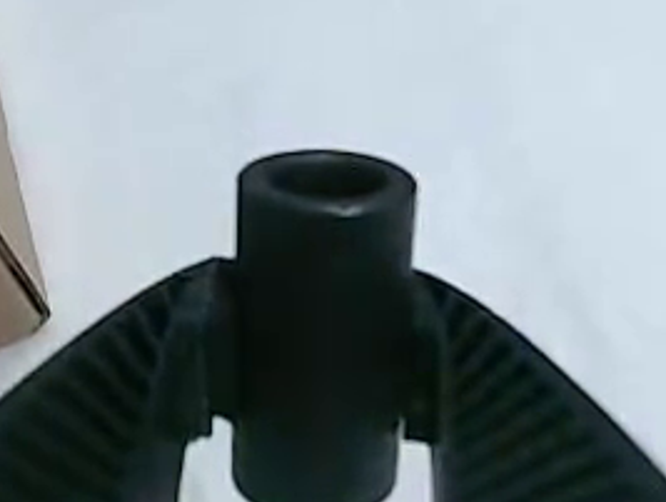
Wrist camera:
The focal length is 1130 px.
Q: Of the black sleeve @ x=323, y=360 and the spot at x=435, y=116, which one is farther from the camera?
A: spot at x=435, y=116
Q: Of the spot at x=654, y=423 and the spot at x=360, y=38, which has the smaller depth?
A: spot at x=654, y=423
Q: The spot at x=86, y=196 closer than 0.4 m to the lens? Reply YES or NO.
A: YES
Q: Find the depth of the spot at x=390, y=16. In m, please. Number only.
A: 0.312
Q: Report the depth value at the spot at x=333, y=146. In m, please. Number only.
A: 0.290
Q: How far apart, point to point, are the spot at x=360, y=38 and the black sleeve @ x=323, y=360? In m, please. Number only.
A: 0.193
